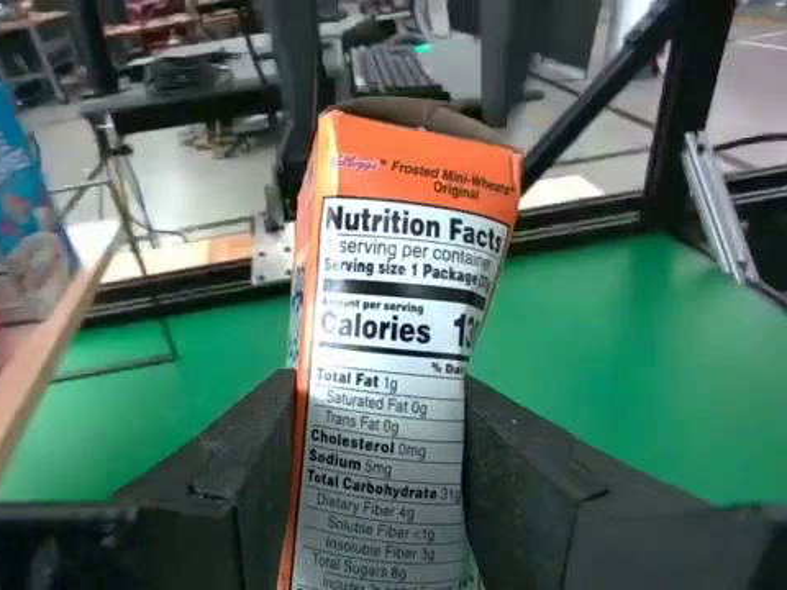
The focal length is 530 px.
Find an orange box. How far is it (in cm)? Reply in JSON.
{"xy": [395, 328], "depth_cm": 9.0}
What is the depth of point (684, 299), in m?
0.468
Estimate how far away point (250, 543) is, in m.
0.066
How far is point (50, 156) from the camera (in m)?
4.103
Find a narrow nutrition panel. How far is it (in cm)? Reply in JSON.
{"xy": [407, 246], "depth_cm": 9.0}
